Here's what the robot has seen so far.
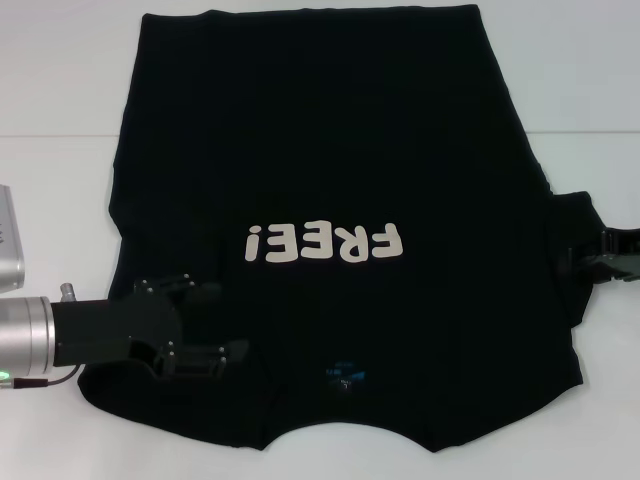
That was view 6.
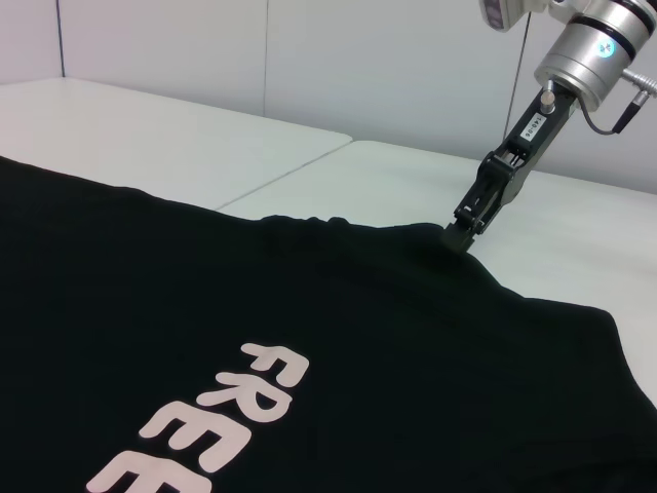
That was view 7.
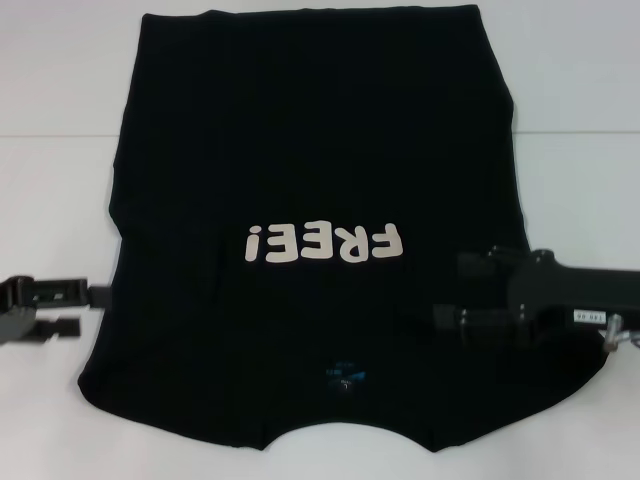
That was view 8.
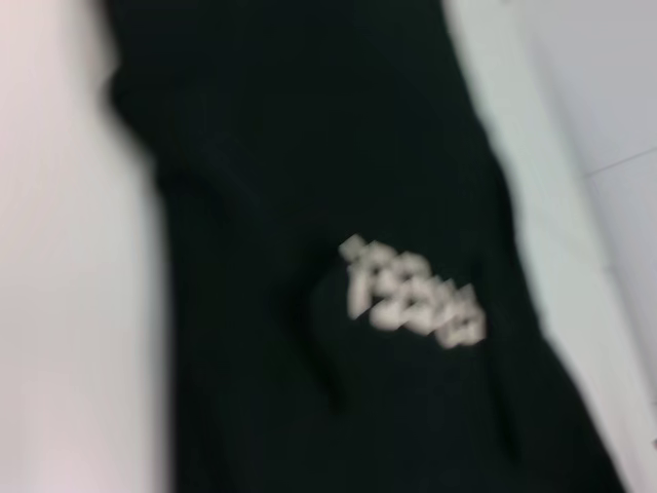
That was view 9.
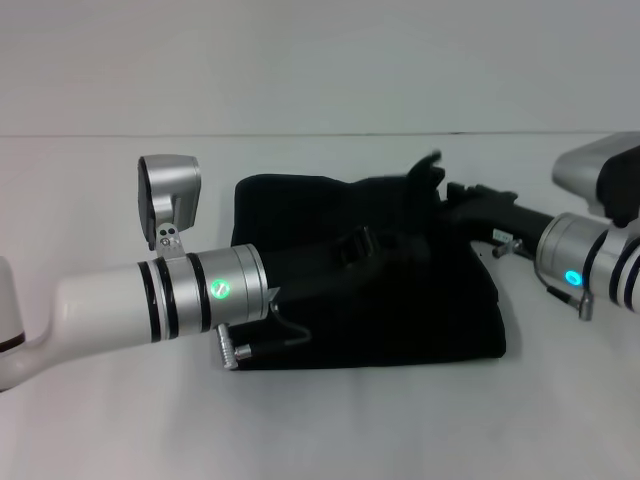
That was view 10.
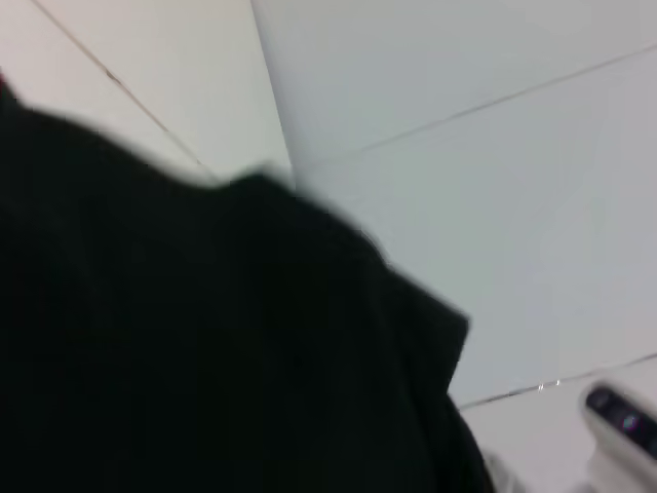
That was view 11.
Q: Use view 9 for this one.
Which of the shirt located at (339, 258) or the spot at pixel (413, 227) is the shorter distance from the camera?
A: the shirt located at (339, 258)
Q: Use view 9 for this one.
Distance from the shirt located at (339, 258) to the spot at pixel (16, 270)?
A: 19.3 centimetres
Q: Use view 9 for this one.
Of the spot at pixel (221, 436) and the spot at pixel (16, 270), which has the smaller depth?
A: the spot at pixel (16, 270)
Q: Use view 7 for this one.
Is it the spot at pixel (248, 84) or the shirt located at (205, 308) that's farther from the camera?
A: the spot at pixel (248, 84)
